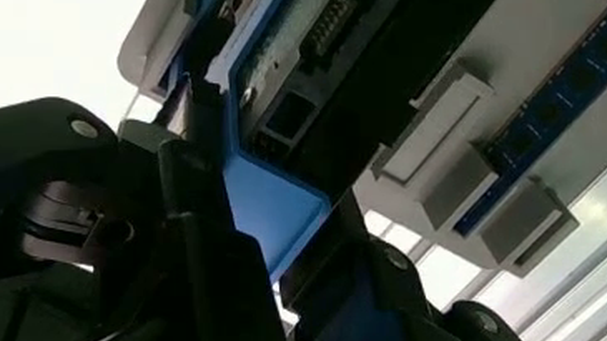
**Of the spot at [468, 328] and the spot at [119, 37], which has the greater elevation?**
The spot at [468, 328].

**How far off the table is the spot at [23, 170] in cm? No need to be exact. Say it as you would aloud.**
Eighteen centimetres.

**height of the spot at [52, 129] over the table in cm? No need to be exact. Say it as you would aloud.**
Seventeen centimetres.

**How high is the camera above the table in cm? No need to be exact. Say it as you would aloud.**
Twenty-six centimetres.

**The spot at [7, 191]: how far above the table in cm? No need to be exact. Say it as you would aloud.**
Eighteen centimetres.

